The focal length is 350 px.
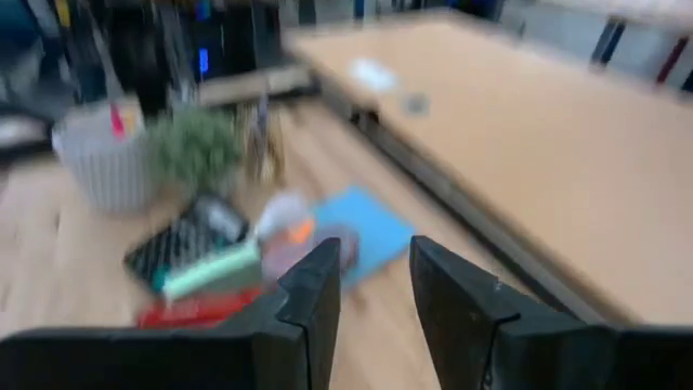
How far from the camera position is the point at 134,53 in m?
0.490

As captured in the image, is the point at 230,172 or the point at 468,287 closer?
the point at 468,287

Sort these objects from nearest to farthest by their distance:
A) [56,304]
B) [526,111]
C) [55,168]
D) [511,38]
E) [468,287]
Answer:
[468,287] → [56,304] → [55,168] → [526,111] → [511,38]

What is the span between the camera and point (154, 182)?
0.548m

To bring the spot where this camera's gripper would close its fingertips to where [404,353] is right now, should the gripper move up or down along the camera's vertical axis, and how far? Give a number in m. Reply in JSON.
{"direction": "down", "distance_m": 0.156}

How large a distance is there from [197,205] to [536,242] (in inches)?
19.38

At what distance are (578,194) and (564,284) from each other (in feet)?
0.667

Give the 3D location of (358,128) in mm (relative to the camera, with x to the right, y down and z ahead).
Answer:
(24, -138, 733)

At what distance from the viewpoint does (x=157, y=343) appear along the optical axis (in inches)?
1.35

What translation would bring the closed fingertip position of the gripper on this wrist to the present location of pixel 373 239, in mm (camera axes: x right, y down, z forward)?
(26, 45, 390)

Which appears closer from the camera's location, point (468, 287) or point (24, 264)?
point (468, 287)

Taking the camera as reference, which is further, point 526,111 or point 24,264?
point 526,111

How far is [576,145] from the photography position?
0.690m

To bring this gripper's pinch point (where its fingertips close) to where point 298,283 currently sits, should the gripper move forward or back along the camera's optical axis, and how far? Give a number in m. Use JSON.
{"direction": "back", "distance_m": 0.036}

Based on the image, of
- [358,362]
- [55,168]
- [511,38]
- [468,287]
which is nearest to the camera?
[468,287]

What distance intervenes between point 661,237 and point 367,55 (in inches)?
31.36

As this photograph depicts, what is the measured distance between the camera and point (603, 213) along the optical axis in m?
0.546

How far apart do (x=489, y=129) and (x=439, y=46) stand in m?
0.490

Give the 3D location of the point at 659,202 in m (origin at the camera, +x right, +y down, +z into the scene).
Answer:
(0.509, 0.011, 0.569)

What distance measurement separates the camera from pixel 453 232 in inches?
20.58

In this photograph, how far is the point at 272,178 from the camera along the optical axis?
609 mm

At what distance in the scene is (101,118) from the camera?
21.14 inches

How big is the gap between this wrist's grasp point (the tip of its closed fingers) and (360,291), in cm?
34.5

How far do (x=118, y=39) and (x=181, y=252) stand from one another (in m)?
0.312

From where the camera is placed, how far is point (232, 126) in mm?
523

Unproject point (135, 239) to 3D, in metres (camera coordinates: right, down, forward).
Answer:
(-0.305, 0.065, 0.505)

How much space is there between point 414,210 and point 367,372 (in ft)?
0.852
